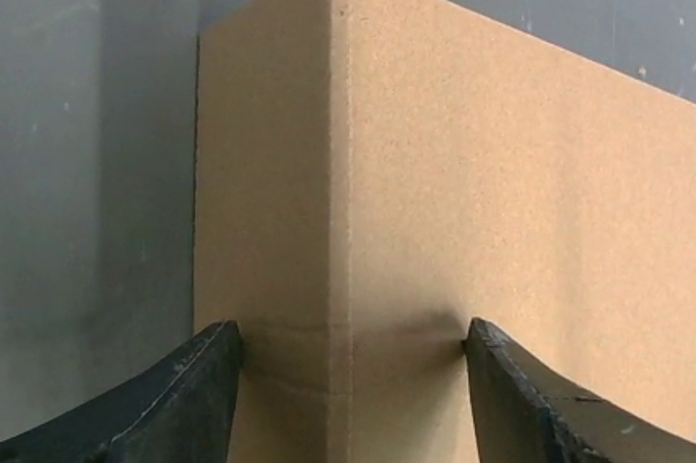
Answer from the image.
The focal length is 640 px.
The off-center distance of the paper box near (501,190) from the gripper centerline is thirty-seven millimetres right.
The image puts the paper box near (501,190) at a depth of one hundred fifty-seven millimetres.
